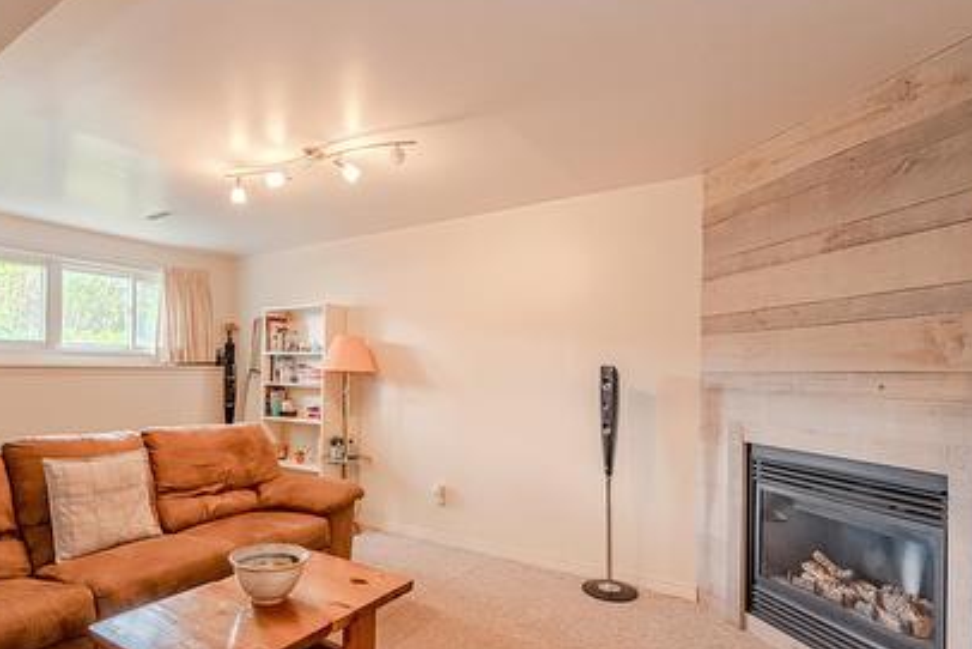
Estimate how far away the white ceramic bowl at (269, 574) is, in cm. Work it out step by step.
Endpoints: (228, 557), (309, 557)
Actual size ~ 26.6 cm
Size in the image = 309 - 228 = 81 px
Focal length ~ 540 px
Distance from the camera = focal length * actual size / size in the image = 540 * 26.6 / 81 = 177.3 cm
